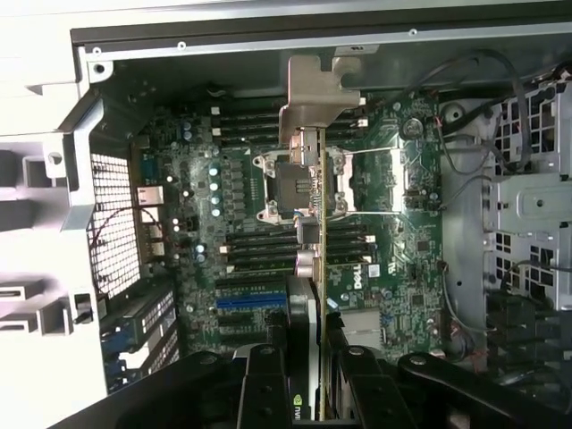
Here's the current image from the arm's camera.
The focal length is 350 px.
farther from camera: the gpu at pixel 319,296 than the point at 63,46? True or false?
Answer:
False.
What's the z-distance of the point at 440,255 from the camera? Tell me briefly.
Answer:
I'd say 0.374 metres.
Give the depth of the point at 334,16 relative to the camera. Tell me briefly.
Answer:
Looks like 0.206 metres.
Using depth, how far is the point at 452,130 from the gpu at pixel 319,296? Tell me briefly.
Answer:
It comes to 0.309 metres.
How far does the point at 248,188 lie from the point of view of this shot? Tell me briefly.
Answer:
The camera is 0.361 metres from the point at 248,188.
